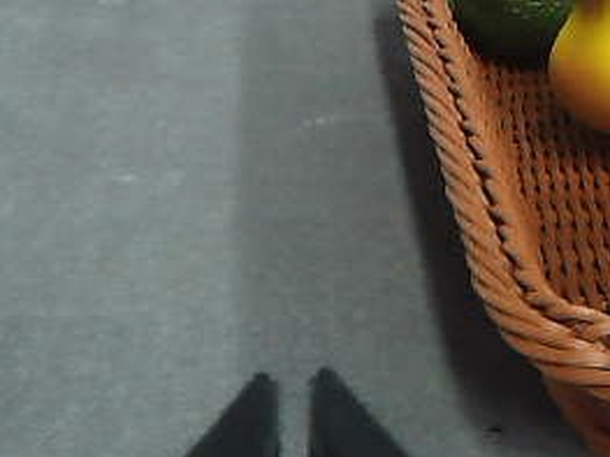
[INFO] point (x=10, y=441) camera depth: 28cm
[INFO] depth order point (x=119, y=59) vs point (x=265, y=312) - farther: Point (x=119, y=59)
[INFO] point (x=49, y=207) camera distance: 36cm
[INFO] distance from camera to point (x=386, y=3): 50cm
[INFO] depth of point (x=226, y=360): 30cm
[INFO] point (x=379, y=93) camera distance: 43cm
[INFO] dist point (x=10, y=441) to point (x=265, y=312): 8cm
